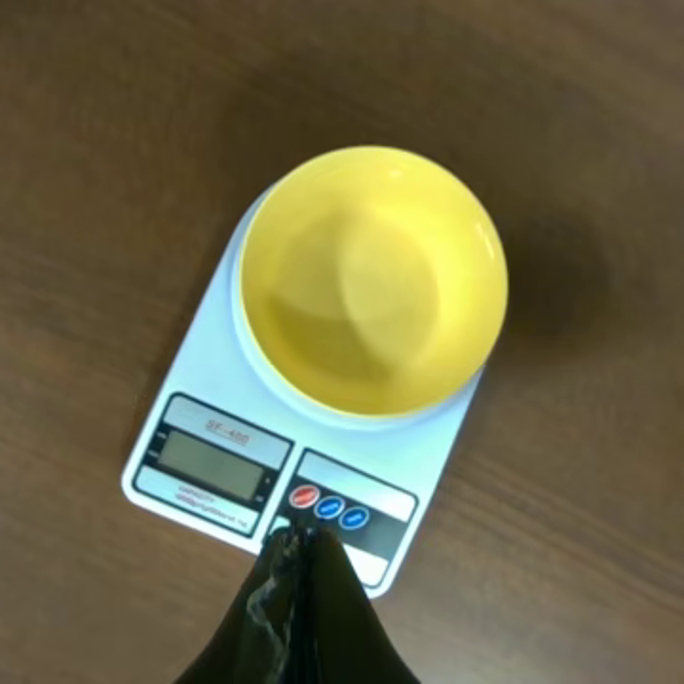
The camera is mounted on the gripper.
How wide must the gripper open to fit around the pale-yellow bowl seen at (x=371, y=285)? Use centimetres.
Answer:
12.0
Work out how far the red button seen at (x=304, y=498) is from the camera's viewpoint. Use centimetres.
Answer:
32.3
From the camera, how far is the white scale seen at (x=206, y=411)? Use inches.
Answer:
12.4
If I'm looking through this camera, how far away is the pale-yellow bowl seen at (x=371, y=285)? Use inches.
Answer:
12.3
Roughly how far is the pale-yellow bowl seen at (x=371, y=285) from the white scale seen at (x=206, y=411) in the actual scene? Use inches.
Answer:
4.2
